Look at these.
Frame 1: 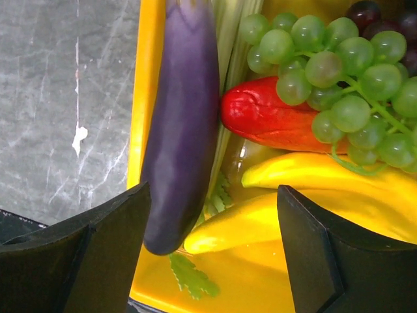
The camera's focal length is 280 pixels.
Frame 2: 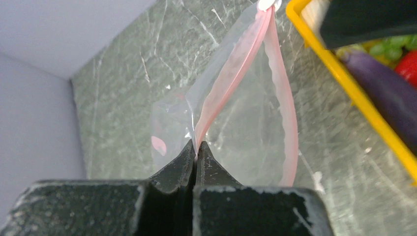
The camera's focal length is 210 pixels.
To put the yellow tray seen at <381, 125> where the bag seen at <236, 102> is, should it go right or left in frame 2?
left
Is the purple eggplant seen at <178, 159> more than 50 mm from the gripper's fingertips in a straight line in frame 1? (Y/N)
N
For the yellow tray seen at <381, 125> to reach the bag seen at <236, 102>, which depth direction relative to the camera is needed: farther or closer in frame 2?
farther
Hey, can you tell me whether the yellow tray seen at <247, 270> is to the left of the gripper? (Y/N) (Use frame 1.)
N
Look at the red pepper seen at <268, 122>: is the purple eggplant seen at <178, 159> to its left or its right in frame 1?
left
